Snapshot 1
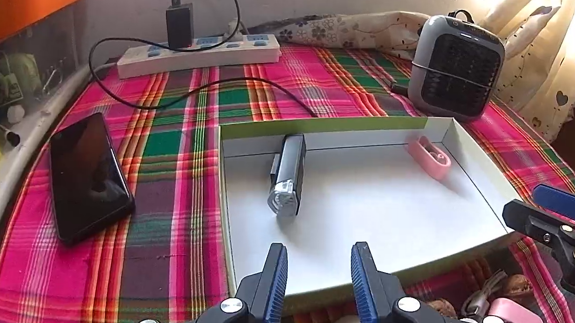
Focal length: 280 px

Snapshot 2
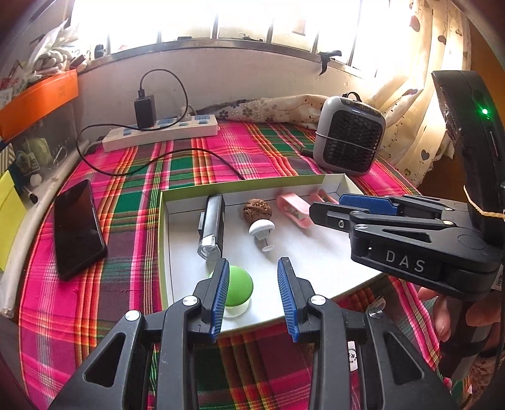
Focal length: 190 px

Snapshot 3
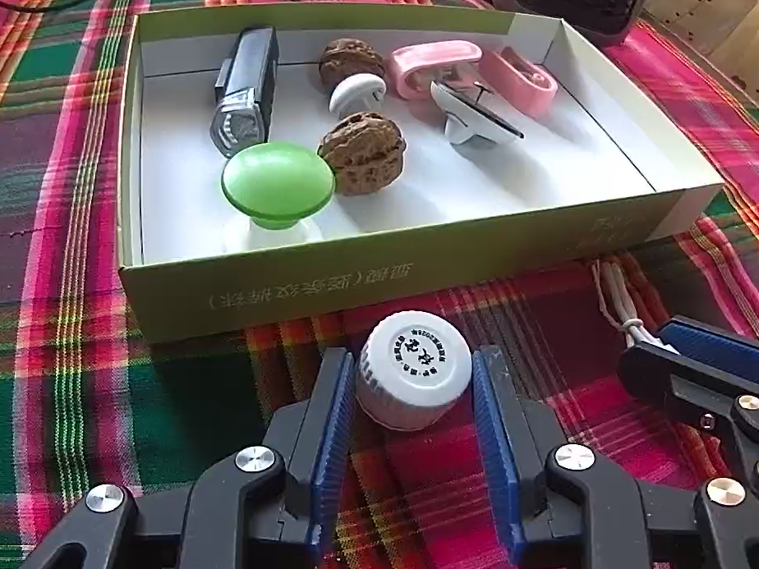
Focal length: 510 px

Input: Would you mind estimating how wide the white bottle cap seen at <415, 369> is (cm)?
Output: 2.6
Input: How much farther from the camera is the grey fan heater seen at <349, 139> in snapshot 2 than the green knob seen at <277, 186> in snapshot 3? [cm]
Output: 13.3
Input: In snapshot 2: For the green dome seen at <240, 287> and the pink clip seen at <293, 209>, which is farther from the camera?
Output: pink clip
